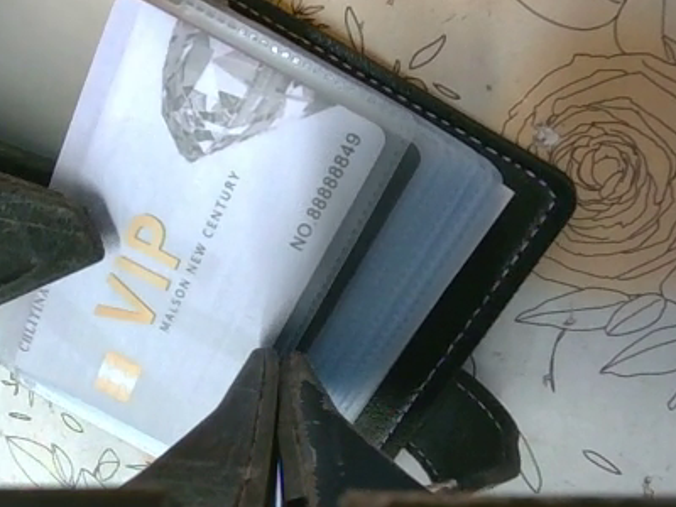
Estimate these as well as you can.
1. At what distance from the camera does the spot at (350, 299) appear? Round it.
From where the picture was taken, the spot at (350, 299) is about 6 inches away.
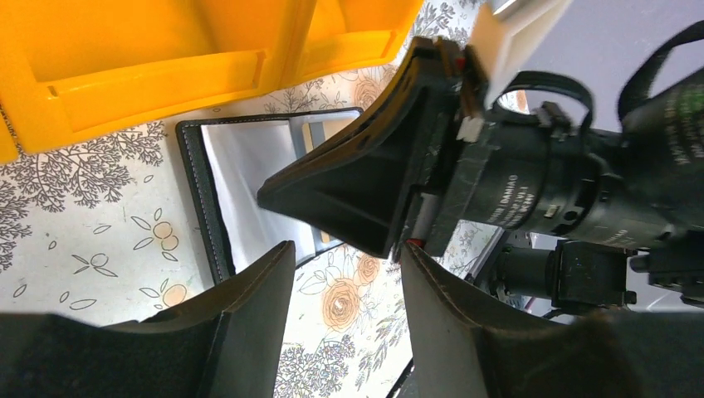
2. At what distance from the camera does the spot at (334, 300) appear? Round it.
From where the picture was taken, the spot at (334, 300) is about 11 inches away.
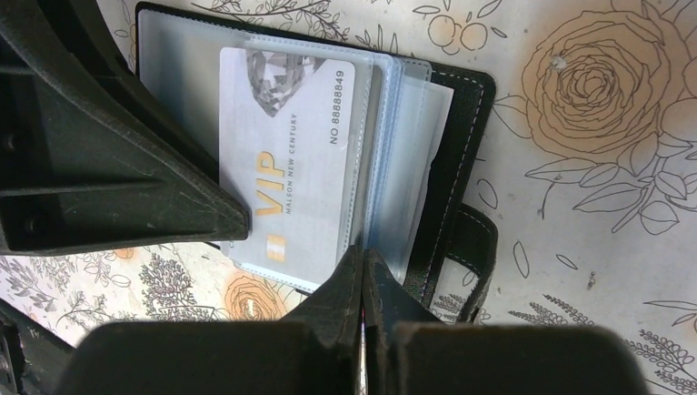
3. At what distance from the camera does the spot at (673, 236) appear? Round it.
From where the picture was taken, the spot at (673, 236) is about 4 inches away.
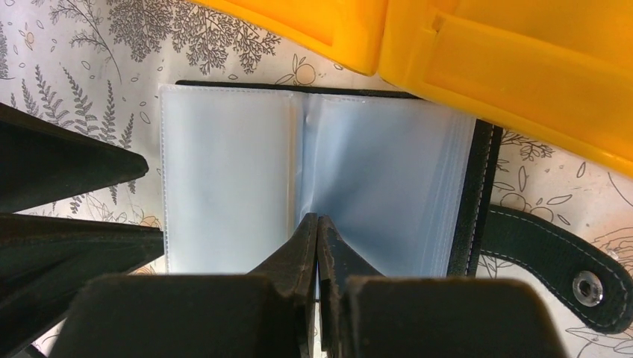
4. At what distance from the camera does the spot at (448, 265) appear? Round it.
From where the picture was taken, the spot at (448, 265) is about 5 inches away.
